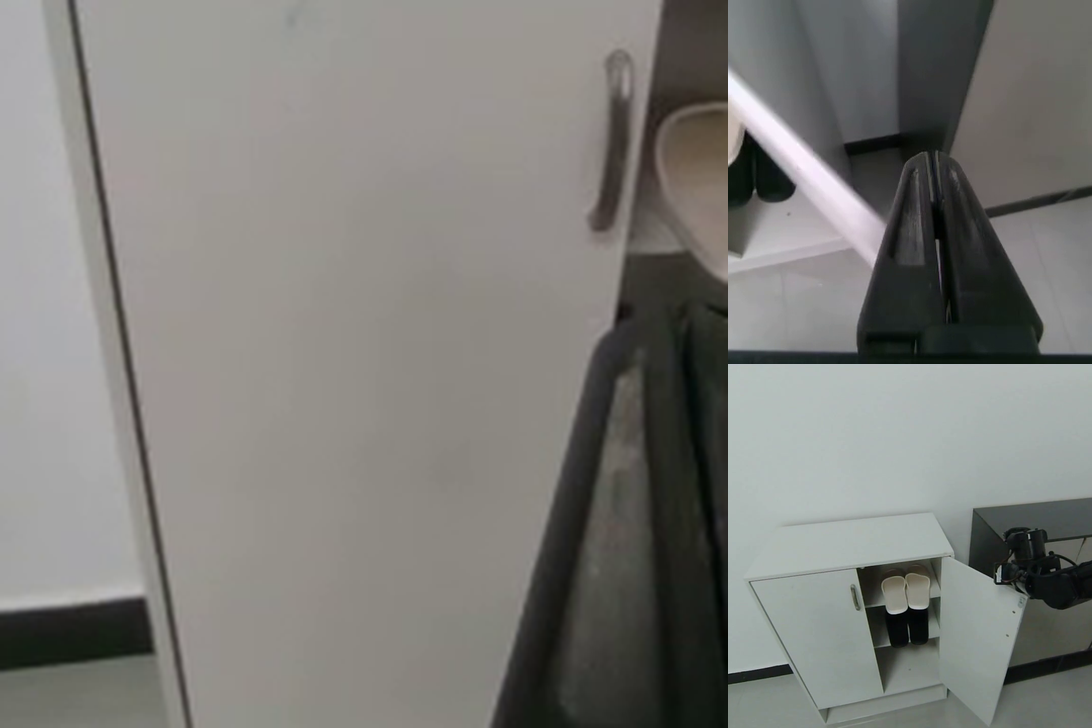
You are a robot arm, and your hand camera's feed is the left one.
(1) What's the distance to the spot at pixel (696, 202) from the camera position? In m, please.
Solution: 0.662 m
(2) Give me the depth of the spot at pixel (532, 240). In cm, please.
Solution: 56.7 cm
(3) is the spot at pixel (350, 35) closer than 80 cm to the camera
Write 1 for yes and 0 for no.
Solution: 1
